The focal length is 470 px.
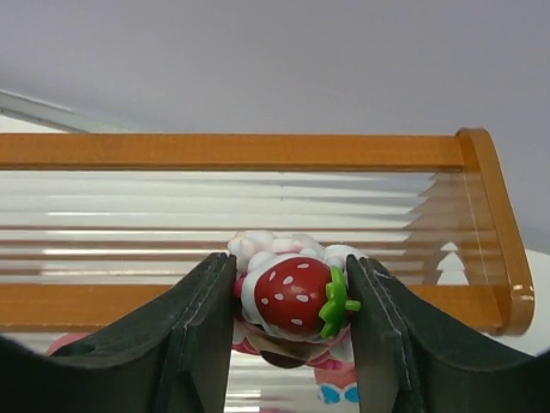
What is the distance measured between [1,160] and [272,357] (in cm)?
19.3

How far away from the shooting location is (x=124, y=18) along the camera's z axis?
45.4 cm

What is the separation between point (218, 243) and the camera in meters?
0.243

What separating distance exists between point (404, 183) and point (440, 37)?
164 millimetres

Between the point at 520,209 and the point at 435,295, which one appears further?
the point at 520,209

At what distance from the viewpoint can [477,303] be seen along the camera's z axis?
20.7 cm

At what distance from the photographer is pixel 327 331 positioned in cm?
11.4

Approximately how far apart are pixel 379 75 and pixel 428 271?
227 mm

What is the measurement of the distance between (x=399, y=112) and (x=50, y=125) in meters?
0.464

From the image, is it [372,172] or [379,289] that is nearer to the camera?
[379,289]

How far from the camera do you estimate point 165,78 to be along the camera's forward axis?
52.1 centimetres

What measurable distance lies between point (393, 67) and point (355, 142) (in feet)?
0.577

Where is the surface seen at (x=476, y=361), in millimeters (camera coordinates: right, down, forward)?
(27, 21, 63)

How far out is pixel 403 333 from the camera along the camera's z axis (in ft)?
0.261

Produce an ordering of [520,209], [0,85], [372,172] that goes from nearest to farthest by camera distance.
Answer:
[372,172] < [520,209] < [0,85]

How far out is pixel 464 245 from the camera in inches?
9.19

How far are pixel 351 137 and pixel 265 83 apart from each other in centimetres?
24.1

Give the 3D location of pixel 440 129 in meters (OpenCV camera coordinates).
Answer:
(0.160, -0.075, 0.445)

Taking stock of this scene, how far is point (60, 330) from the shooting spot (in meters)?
0.209

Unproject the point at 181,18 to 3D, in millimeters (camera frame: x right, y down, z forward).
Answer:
(-86, -173, 429)

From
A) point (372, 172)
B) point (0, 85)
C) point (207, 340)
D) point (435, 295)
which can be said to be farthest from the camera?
point (0, 85)

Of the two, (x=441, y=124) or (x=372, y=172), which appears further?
(x=441, y=124)

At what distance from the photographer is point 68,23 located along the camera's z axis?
490 mm
